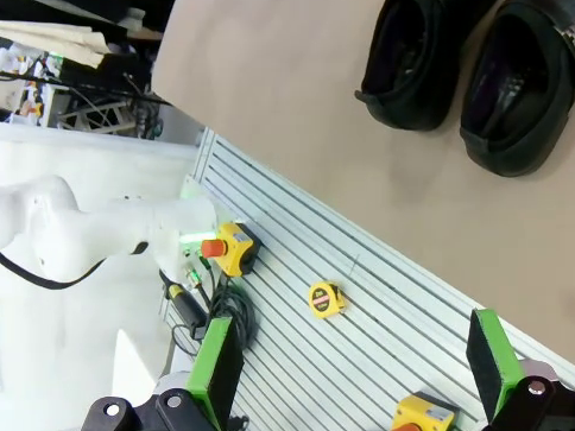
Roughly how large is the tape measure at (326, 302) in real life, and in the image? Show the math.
Physical size ≈ 5.6 cm
Edges: (320, 283), (331, 315)
Apparent size = √((331 − 320)² + (315 − 283)²) = 34 px
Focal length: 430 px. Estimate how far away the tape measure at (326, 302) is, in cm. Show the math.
Depth = focal length × physical size / apparent size = 430 × 5.6 / 34 = 70.8 cm
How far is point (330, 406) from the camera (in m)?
0.696
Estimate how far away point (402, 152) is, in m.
0.464
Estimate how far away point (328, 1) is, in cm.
54.2
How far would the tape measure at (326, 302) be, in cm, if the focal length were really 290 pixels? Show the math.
Depth = focal length × physical size / apparent size = 290 × 5.6 / 34 = 47.8 cm
